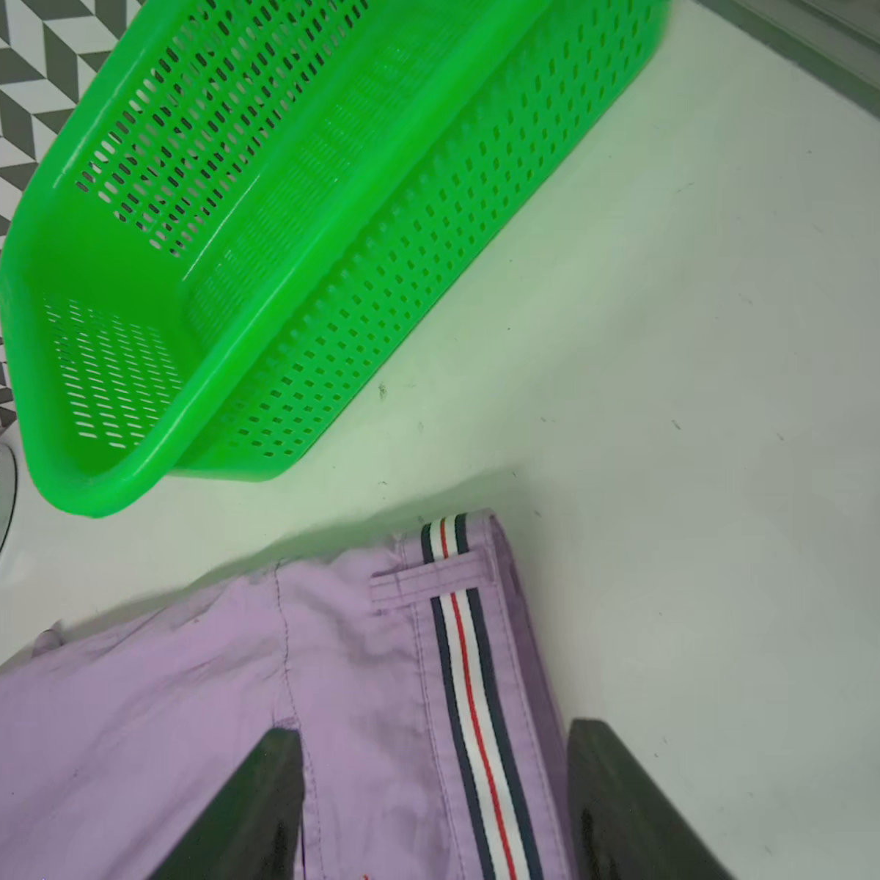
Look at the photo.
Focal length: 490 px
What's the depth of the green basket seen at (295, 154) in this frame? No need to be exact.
approximately 335 millimeters
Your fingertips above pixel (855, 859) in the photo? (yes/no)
yes
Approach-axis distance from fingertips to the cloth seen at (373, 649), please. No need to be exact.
approximately 88 millimeters
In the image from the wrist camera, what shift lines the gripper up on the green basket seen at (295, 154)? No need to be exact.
left by 66 millimeters, up by 107 millimeters
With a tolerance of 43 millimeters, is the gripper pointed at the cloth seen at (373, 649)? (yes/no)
no
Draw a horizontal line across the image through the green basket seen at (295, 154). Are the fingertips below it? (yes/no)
yes
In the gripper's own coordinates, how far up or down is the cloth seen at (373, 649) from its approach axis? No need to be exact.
down by 73 millimeters
